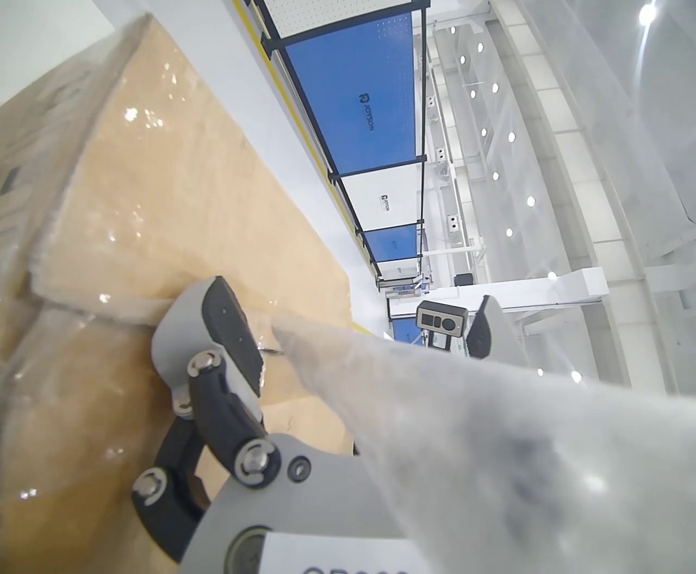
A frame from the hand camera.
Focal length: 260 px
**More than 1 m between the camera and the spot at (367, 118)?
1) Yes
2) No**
1)

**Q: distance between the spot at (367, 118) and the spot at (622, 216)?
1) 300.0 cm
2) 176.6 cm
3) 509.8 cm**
3)

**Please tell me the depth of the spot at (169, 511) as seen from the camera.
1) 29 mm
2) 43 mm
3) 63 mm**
3)

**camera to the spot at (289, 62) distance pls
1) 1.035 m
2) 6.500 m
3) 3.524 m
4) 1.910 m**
4)

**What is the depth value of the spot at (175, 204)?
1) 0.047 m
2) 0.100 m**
2)

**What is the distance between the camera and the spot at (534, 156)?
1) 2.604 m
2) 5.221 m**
2)

